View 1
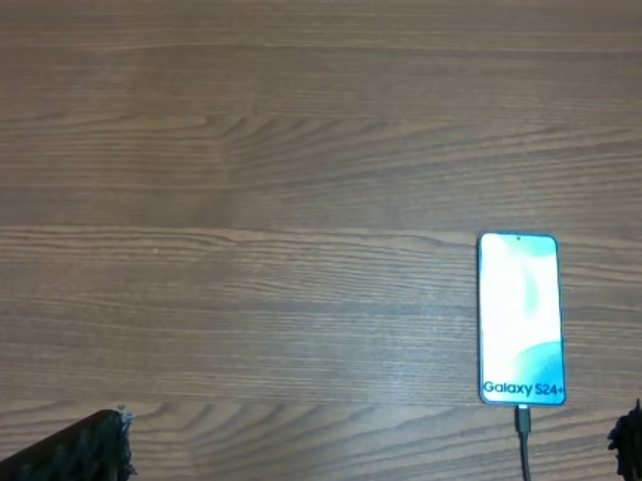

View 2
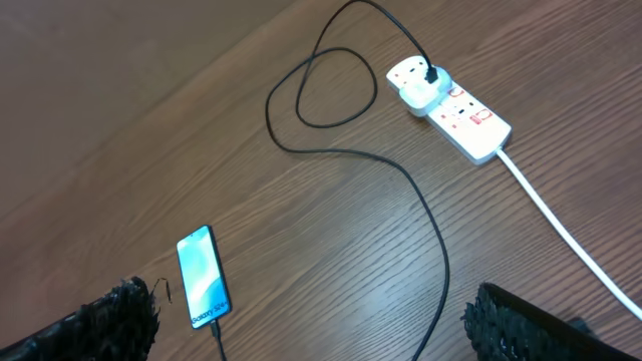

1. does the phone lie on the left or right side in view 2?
Left.
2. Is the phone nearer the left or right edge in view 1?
Right.
